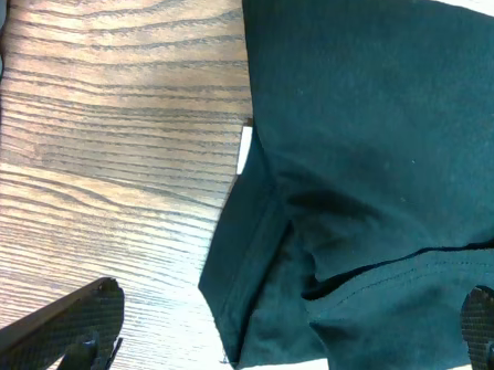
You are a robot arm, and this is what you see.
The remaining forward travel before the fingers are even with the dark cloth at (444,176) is 8.5 centimetres.
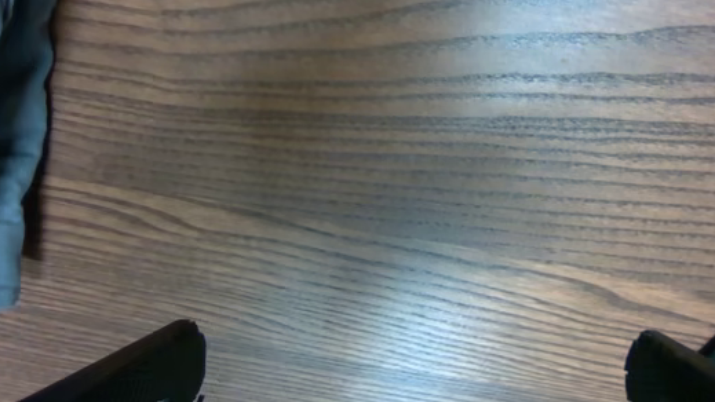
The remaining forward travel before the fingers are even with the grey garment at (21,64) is 10.0 centimetres.
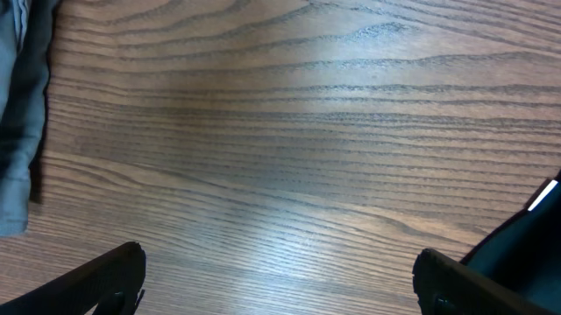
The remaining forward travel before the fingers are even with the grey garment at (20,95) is 9.8 centimetres.
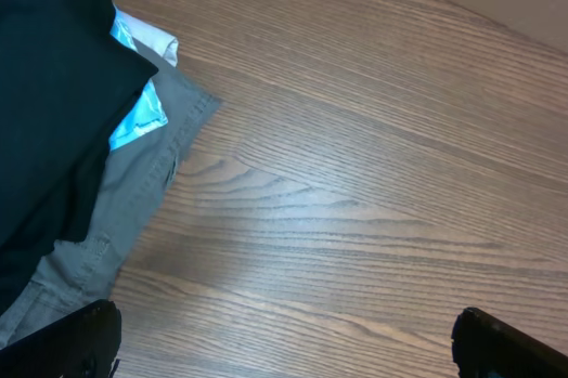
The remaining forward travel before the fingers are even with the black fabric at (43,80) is 14.8 centimetres.
